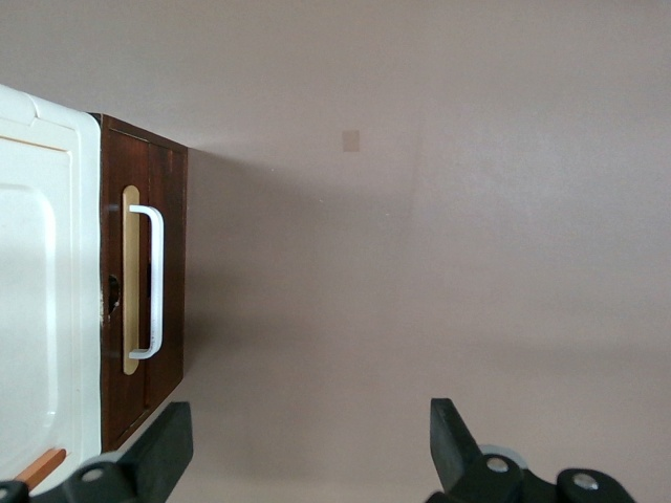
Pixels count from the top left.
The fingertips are 43.0 centimeters off the floor.
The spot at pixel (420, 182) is 0.0 centimeters above the floor.
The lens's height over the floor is 58.5 centimeters.
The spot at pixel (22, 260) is 29.6 centimeters above the floor.
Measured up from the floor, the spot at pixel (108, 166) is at 18.9 centimeters.
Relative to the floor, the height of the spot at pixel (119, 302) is 17.8 centimeters.
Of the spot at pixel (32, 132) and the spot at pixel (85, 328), the spot at pixel (85, 328) is lower.
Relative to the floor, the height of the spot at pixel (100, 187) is 20.3 centimeters.
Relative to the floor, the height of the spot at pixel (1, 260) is 31.3 centimeters.
